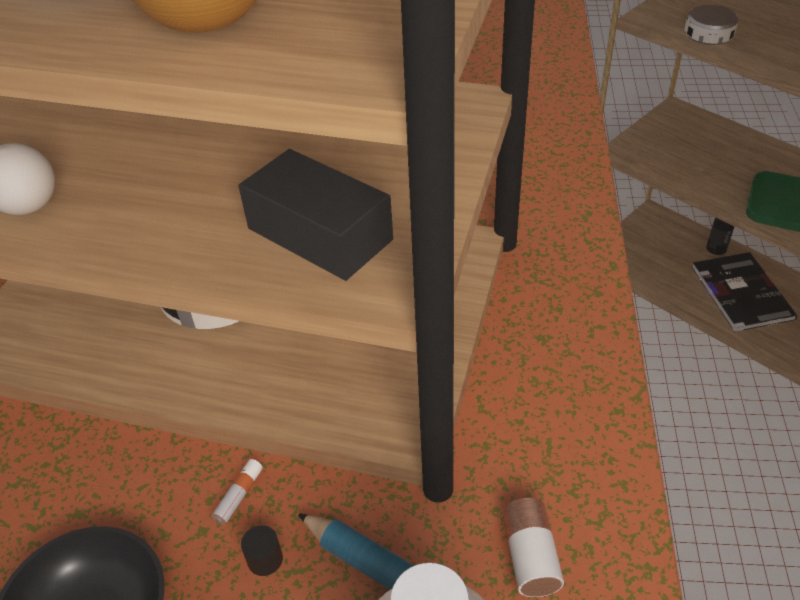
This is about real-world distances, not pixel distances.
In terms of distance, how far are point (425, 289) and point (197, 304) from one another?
0.469 ft

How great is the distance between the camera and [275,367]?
587mm

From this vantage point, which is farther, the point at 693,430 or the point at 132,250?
the point at 693,430

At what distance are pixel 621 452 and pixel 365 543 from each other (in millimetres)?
180

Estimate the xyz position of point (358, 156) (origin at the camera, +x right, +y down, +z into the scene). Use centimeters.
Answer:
(-2.7, -9.2, 53.5)

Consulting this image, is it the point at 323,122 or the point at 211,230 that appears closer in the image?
the point at 323,122

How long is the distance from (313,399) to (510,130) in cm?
23.7

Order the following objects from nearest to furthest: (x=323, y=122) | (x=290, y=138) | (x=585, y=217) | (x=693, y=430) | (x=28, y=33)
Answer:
(x=323, y=122) → (x=28, y=33) → (x=290, y=138) → (x=585, y=217) → (x=693, y=430)

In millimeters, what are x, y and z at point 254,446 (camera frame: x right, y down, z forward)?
(-97, 98, 555)

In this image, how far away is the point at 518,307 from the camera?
2.097ft

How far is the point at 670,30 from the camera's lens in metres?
1.489

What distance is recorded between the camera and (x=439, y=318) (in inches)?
15.86

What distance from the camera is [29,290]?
2.142 ft

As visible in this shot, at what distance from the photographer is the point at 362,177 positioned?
1.706ft

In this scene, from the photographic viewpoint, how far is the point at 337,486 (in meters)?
0.536

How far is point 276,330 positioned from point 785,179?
1357 mm

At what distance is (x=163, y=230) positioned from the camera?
0.493m
